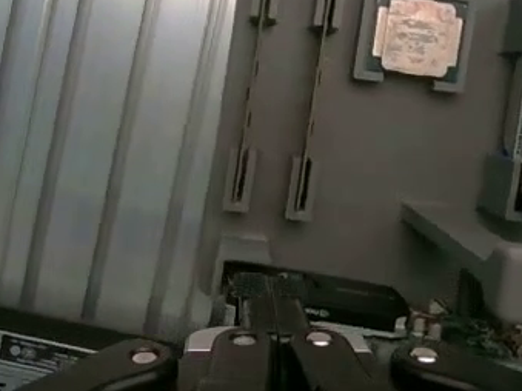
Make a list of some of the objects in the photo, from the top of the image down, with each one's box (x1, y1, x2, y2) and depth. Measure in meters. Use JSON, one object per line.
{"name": "black plastic part", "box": [223, 146, 257, 214], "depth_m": 0.346}
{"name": "black plastic part", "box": [285, 154, 317, 222], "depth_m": 0.345}
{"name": "black plastic part", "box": [220, 260, 410, 333], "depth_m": 0.301}

